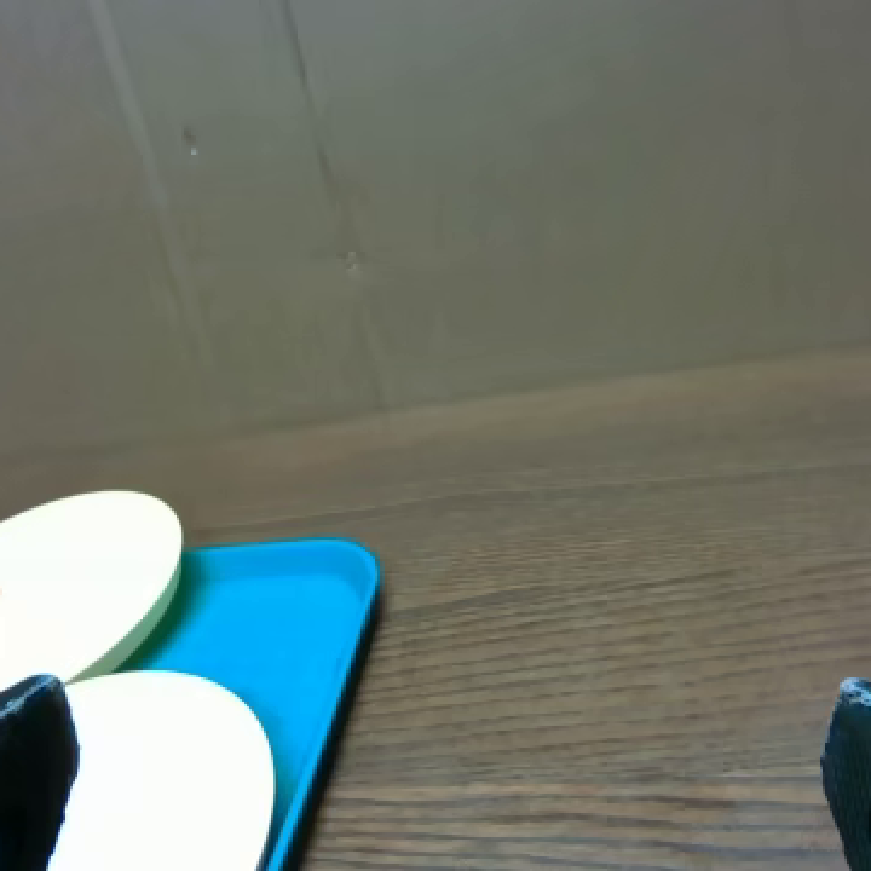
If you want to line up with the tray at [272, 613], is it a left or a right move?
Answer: Going by the photo, left.
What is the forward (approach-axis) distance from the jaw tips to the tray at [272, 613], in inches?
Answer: 10.7 in along the approach axis.
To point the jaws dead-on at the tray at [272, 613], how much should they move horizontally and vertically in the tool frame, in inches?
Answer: Shift 3.7 in left and 7.6 in down.
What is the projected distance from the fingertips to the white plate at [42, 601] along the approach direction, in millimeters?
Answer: 310 mm along the approach axis.
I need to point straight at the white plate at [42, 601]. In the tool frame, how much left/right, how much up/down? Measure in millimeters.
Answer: Shift 244 mm left and 215 mm down.
